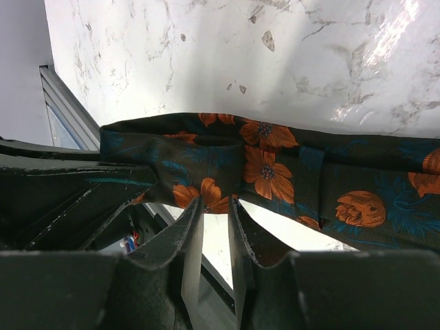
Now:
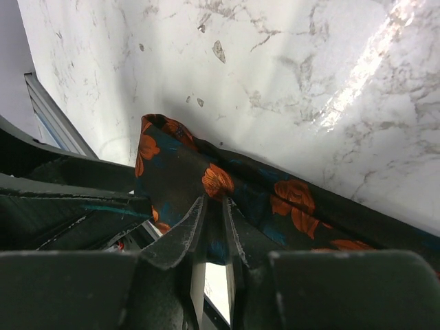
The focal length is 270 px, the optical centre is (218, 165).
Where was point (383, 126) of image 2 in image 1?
[431, 105]
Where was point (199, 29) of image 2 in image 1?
[250, 20]
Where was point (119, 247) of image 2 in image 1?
[134, 237]
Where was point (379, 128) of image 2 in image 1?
[426, 108]
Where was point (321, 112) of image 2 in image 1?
[369, 95]
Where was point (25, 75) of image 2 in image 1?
[40, 67]
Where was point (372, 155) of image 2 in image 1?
[417, 132]
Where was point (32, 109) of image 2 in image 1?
[44, 102]
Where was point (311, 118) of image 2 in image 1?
[359, 101]
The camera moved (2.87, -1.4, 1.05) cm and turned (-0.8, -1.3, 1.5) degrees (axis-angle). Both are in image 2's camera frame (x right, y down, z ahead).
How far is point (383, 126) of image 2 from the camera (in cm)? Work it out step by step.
In image 1: (431, 105)
Lens distortion: small
With the camera's turn undone = (431, 105) rotated by (0.8, 1.3, -1.5) degrees = (440, 94)
Disparity in x = 440 - 383 = 57 px
Pixels from centre = 440 - 218 = 222 px
Depth = (focal length · move right - pixels from centre · move ahead) / disparity = (270 · 2.87 - 222 · 1.05) / 57 = (774.9 - 233.1) / 57 = 541.8 / 57 = 9.5 cm
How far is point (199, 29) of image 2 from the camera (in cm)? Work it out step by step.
In image 1: (250, 20)
Lens distortion: small
With the camera's turn undone = (250, 20) rotated by (0.8, 1.3, -1.5) degrees = (253, 14)
Disparity in x = 253 - 199 = 54 px
Pixels from centre = 253 - 218 = 35 px
Depth = (focal length · move right - pixels from centre · move ahead) / disparity = (270 · 2.87 - 35 · 1.05) / 54 = (774.9 - 36.75) / 54 = 738.15 / 54 = 13.7 cm
